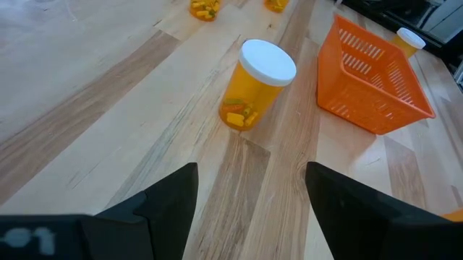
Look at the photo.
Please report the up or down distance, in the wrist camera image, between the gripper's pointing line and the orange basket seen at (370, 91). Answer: 0.6 in up
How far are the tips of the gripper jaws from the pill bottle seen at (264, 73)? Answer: 3.1 in
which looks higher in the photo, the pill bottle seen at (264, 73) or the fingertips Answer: the pill bottle seen at (264, 73)
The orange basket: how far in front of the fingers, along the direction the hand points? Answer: 5.5 in
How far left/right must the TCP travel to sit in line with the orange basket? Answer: 5.0 in right
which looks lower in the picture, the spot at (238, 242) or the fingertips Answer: the spot at (238, 242)
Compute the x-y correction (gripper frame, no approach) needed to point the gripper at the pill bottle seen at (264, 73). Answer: 0.4 in right; 1.5 in up
